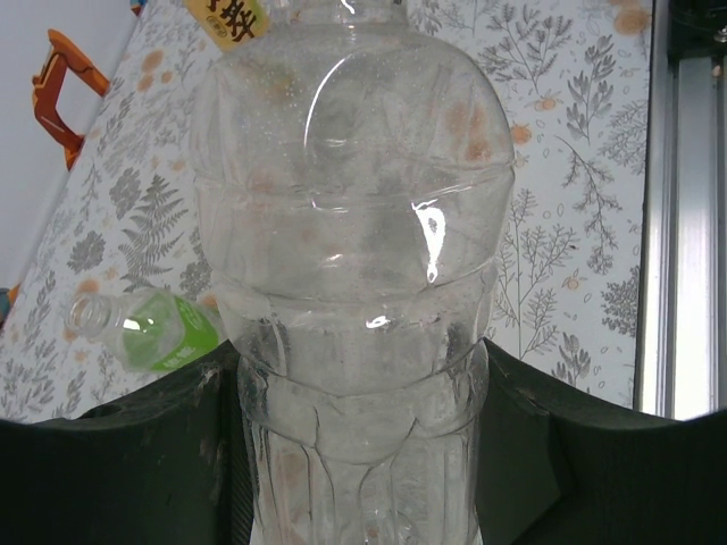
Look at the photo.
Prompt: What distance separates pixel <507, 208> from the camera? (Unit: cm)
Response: approximately 38 cm

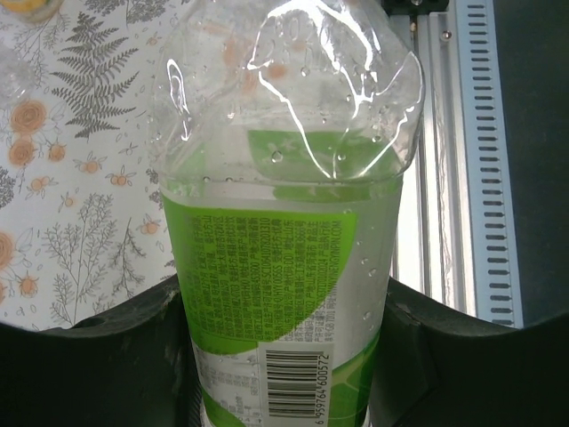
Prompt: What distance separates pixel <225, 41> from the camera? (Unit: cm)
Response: approximately 7 cm

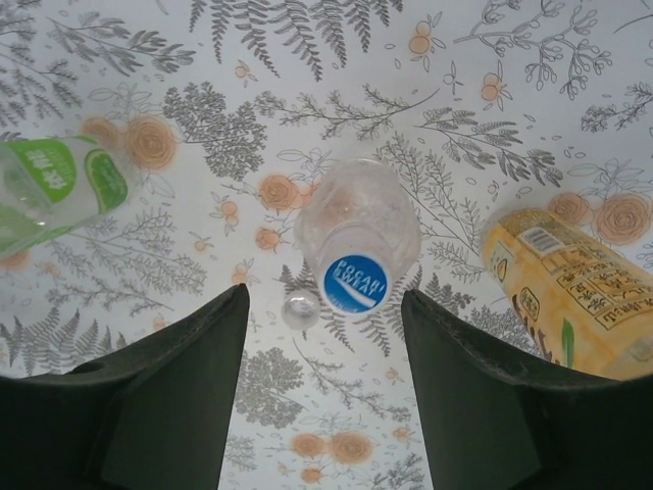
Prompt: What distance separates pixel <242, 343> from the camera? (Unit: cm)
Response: approximately 14 cm

